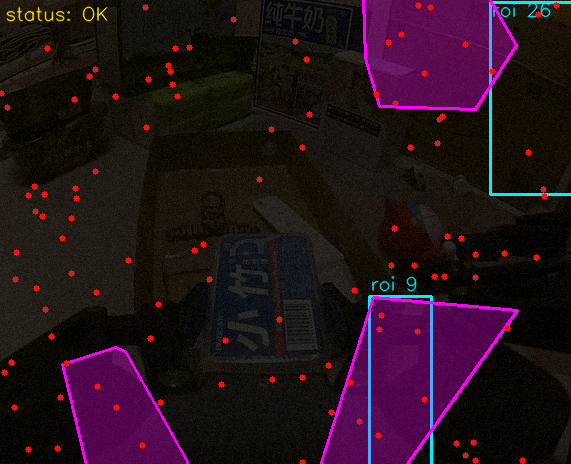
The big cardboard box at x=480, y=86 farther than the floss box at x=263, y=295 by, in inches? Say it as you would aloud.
twelve inches
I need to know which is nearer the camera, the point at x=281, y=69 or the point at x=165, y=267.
the point at x=165, y=267
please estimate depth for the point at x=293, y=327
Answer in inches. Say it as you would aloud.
five inches
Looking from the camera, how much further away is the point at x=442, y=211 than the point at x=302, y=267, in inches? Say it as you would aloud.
thirteen inches
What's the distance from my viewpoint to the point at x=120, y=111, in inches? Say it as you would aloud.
nineteen inches
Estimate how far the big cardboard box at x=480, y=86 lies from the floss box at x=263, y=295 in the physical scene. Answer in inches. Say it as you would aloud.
twenty-two inches
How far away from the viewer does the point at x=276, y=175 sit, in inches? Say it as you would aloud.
nineteen inches
